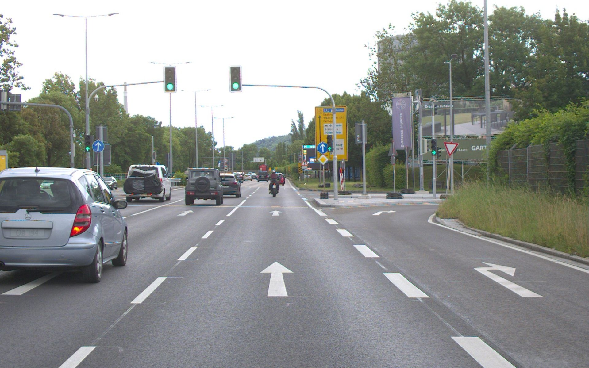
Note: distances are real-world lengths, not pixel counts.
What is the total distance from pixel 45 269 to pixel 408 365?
6.15 m

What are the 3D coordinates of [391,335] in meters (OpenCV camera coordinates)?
(0.95, 1.47, 10.04)

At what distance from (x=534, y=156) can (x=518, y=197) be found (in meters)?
4.20

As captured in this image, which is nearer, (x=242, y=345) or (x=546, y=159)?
(x=242, y=345)

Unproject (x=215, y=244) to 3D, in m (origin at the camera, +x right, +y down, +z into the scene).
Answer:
(-1.63, 1.36, 22.29)

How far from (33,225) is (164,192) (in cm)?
3713

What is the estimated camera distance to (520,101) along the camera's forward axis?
7456cm

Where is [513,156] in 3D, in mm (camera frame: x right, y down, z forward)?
(7672, -817, 36511)

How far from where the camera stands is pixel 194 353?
29.1ft

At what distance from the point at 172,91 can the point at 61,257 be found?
128 ft

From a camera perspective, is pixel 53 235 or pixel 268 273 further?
pixel 268 273

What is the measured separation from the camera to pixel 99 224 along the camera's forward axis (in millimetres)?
13384

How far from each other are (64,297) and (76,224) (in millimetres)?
950

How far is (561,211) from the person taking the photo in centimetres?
2564

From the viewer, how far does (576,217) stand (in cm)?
2110

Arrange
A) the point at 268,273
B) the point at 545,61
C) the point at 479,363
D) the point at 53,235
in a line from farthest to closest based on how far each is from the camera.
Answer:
the point at 545,61, the point at 268,273, the point at 53,235, the point at 479,363

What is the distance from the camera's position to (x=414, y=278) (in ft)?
49.9

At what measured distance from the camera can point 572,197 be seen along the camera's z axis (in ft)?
85.0

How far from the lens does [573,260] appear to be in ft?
64.1

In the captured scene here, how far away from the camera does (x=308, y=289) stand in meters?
13.9

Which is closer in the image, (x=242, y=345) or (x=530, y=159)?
(x=242, y=345)

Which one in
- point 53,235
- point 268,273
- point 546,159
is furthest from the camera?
point 546,159

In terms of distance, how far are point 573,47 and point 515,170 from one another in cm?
4275
